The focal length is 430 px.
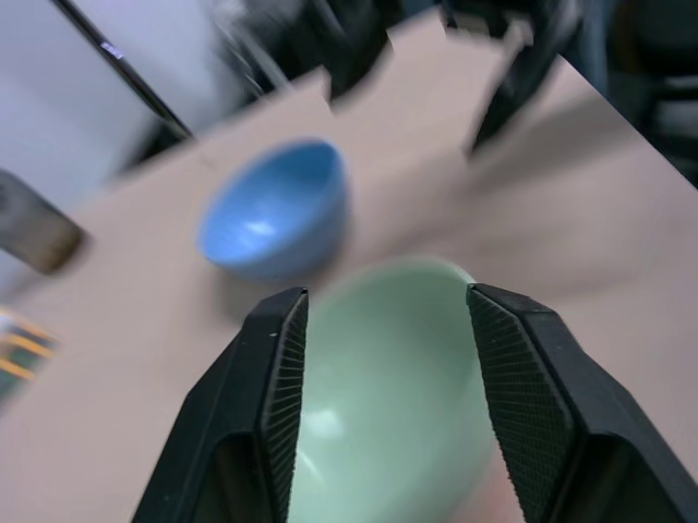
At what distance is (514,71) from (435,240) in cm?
11.9

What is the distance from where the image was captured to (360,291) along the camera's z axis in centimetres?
21.9

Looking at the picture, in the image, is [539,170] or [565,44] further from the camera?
[539,170]

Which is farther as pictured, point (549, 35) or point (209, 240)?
point (209, 240)

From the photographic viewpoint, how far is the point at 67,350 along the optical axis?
44.8 cm

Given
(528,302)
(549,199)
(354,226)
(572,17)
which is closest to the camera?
(528,302)

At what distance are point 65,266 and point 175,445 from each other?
2.089ft

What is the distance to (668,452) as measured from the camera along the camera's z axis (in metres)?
0.058

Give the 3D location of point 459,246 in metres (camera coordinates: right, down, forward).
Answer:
(0.069, -0.012, 0.275)

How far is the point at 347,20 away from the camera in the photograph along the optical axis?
20.5cm

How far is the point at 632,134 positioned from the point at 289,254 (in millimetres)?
232

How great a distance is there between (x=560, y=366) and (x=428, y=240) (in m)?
0.230

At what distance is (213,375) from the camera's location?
6.8 cm

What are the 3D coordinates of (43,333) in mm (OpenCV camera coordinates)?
(-331, 74, 458)

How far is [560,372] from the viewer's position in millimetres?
64

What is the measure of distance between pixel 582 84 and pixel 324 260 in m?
0.229

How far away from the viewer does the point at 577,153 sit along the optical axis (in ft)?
0.915

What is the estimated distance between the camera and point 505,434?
0.080 m

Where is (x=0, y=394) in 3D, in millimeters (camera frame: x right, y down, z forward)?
(-358, 132, 436)

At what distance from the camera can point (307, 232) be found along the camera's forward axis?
285 mm

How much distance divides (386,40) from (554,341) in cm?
19.7

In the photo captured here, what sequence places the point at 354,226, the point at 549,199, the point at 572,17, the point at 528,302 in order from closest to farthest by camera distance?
the point at 528,302, the point at 572,17, the point at 549,199, the point at 354,226

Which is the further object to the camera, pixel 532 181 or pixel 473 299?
pixel 532 181
